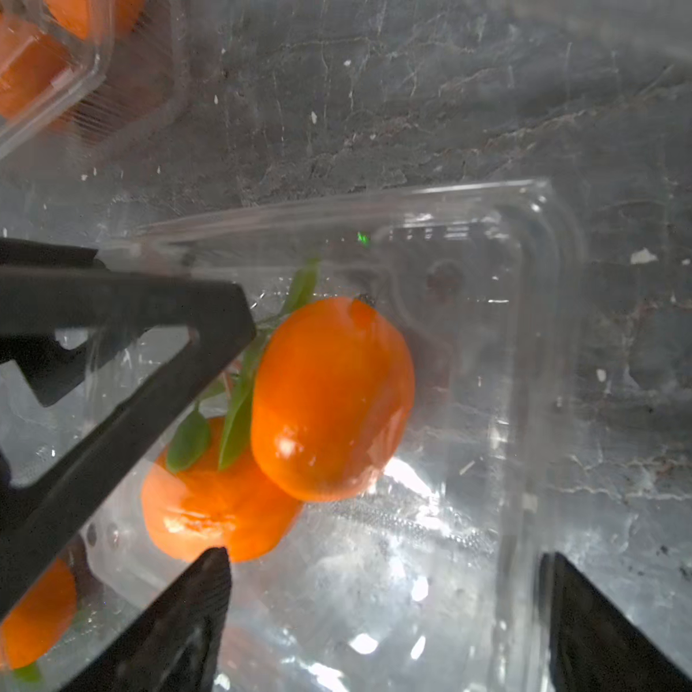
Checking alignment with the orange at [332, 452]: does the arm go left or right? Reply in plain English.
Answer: That's left.
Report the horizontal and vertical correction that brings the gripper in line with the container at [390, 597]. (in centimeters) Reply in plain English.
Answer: The move is 0.1 cm right and 7.6 cm down.
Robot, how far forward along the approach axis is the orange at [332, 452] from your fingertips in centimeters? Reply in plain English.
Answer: The orange at [332, 452] is 2.2 cm ahead.
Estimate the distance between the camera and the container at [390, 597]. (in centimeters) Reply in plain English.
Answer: Roughly 16.6 cm.
